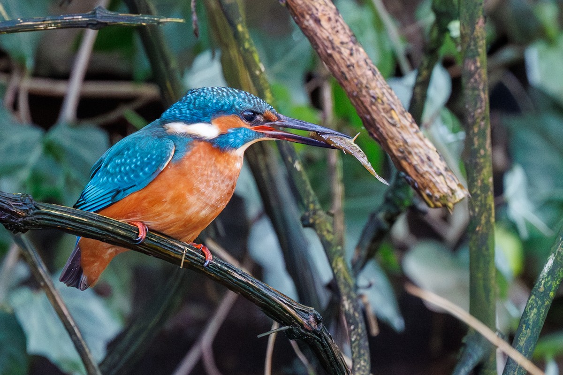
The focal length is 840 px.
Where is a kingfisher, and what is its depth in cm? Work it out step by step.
Position in the image: (177, 171)
Endpoints: (59, 279), (269, 105)
Apparent size = sqrt((269 - 59)^2 + (279 - 105)^2) = 273 px
Real size ≈ 12.6 cm
Distance from the camera = focal length * real size / apparent size = 840 * 12.6 / 273 = 38.8 cm
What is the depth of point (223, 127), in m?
0.390
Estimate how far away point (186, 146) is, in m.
0.384
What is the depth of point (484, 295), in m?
0.446
